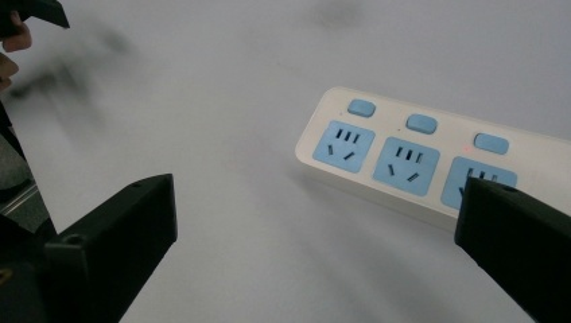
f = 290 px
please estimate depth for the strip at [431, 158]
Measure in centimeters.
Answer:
18.3
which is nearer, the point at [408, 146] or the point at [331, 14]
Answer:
point at [408, 146]
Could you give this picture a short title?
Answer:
Gripper Approaching a Power Strip
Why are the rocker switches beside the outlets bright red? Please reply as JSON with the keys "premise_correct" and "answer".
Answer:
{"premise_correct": false, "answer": "The switches are light blue, not bright red."}
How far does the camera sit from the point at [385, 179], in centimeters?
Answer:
18.4
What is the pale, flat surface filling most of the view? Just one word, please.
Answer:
Table
